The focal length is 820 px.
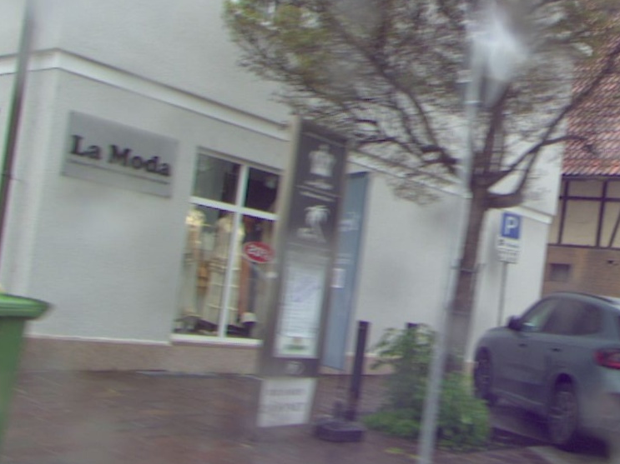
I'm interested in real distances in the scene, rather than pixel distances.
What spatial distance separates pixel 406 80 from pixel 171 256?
386 centimetres

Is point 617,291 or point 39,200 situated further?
point 617,291

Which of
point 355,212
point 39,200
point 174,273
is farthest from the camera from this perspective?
point 174,273

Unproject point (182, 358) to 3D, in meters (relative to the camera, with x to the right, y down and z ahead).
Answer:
(-1.41, 1.41, 9.94)

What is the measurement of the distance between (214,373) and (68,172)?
277 cm

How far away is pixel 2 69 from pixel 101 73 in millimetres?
1221

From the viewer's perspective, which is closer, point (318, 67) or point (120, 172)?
point (318, 67)

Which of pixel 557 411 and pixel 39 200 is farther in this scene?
pixel 39 200

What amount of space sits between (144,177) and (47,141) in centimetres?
105

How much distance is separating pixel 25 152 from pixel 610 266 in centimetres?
1431

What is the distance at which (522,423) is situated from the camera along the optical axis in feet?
32.8

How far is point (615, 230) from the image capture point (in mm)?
19368

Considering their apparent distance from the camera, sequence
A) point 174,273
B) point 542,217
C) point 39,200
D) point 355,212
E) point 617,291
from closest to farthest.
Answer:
point 355,212
point 39,200
point 174,273
point 542,217
point 617,291

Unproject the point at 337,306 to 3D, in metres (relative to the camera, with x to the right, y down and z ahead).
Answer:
(0.27, 0.67, 7.75)

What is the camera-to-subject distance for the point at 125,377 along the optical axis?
9.36 metres

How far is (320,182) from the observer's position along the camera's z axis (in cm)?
711

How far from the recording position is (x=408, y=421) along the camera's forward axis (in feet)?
26.4

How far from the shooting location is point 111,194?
30.8 ft

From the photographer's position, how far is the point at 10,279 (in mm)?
9109

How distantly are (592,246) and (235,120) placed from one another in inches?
487

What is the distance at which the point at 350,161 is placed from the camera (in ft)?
24.1

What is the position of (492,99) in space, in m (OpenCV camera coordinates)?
(1.28, -0.90, 5.70)

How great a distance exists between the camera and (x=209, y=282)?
11074 millimetres
